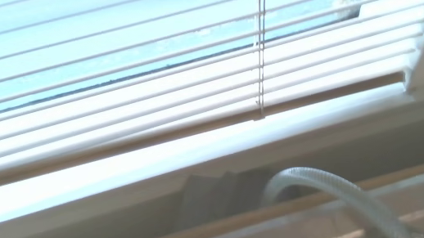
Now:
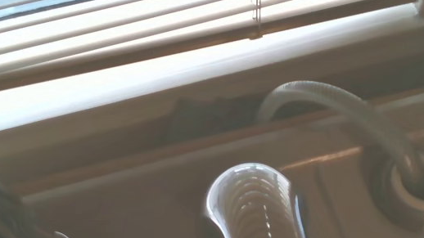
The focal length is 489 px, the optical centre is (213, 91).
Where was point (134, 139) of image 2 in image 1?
[147, 216]
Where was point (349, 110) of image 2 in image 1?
[349, 198]
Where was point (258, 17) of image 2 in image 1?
[260, 102]
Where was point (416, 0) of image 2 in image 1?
[403, 80]
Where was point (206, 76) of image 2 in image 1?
[214, 155]
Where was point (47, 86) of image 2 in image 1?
[66, 171]
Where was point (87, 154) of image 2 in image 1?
[102, 233]
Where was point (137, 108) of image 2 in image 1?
[150, 188]
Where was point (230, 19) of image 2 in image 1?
[235, 104]
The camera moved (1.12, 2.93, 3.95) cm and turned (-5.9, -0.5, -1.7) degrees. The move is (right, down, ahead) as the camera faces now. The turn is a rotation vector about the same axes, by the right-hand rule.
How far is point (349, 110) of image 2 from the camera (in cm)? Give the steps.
In image 1: (349, 198)
Lens distortion: small
Corrected for the turn = (349, 198) rotated by (5.9, 0.5, 1.7) degrees = (349, 150)
Shift in y = 150 − 110 = 40 px
Pixels from centre = 150 − 91 = 59 px
Depth = (focal length × move down − pixels from centre × move ahead) ÷ shift = (489 × 2.93 − 59 × 3.95) ÷ 40 = (1432.77 − 233.05) ÷ 40 = 1199.72 ÷ 40 = 30.0 cm
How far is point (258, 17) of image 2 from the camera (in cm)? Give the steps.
In image 1: (260, 102)
Lens distortion: small
Corrected for the turn = (260, 102) rotated by (5.9, 0.5, 1.7) degrees = (265, 53)
Shift in y = 53 − 17 = 36 px
Pixels from centre = 53 − 91 = -38 px
Depth = (focal length × move down − pixels from centre × move ahead) ÷ shift = (489 × 2.93 − (-38) × 3.95) ÷ 36 = (1432.77 − (-150.1)) ÷ 36 = 1582.87 ÷ 36 = 44.0 cm
